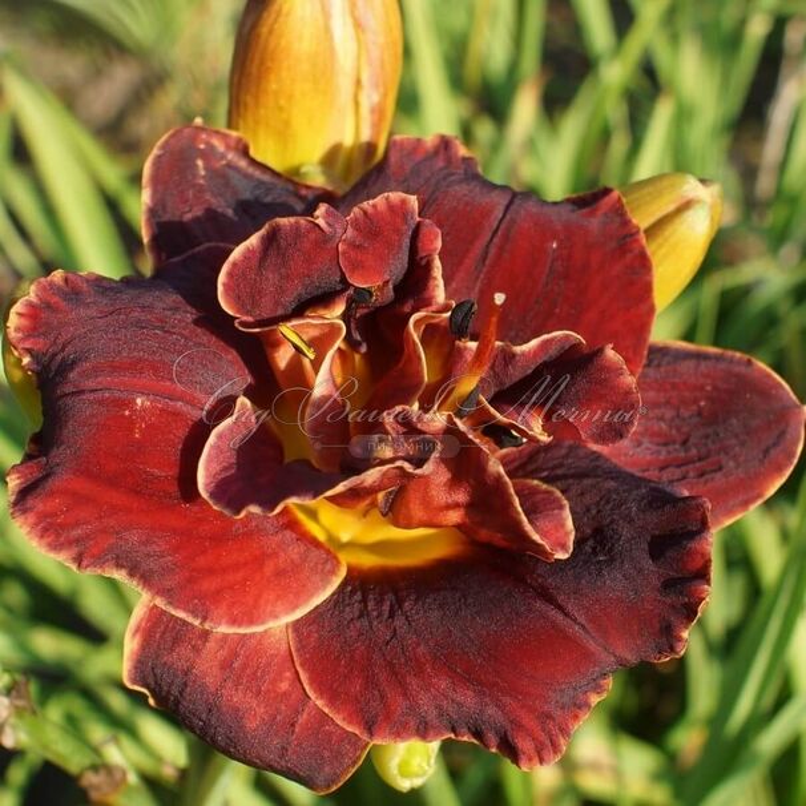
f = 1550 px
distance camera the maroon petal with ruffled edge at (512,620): Around 24.6 cm
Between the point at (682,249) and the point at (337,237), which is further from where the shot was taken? The point at (682,249)
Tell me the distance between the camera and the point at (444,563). Around 26.1 cm
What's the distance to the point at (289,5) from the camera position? Around 28.6 cm
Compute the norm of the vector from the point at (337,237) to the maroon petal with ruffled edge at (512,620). Around 6.8 cm
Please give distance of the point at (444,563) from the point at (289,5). Around 10.7 cm
